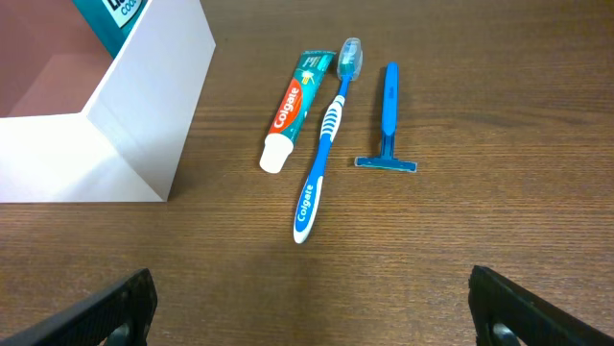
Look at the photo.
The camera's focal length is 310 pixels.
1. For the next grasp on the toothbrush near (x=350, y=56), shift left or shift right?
The toothbrush near (x=350, y=56)? right.
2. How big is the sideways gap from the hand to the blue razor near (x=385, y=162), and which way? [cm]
Estimate: 5.7 centimetres right.
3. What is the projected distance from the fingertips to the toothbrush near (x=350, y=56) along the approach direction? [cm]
Estimated 21.7 centimetres.
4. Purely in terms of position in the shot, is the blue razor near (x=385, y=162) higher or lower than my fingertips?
The blue razor near (x=385, y=162) is higher in the shot.
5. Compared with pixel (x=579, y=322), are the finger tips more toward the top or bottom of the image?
The finger tips are closer to the top edge than pixel (x=579, y=322).
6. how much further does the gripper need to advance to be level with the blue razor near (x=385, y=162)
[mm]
About 135 millimetres along the axis.
